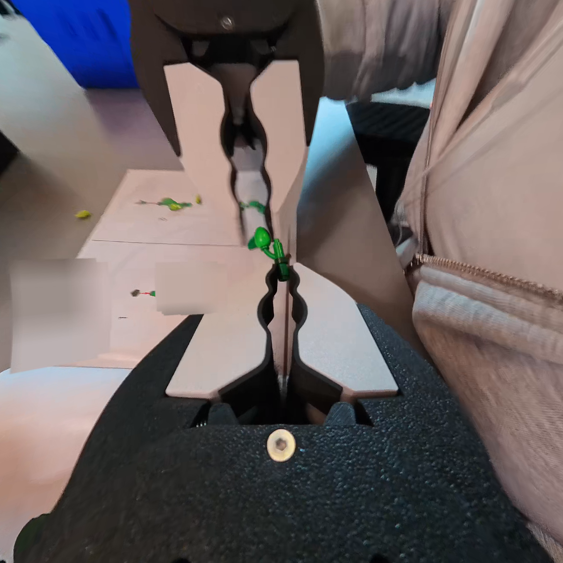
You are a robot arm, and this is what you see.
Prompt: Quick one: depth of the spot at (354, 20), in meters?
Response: 0.188

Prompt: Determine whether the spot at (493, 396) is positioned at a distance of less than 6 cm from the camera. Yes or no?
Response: no

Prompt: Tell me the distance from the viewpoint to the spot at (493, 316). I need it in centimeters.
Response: 10.0

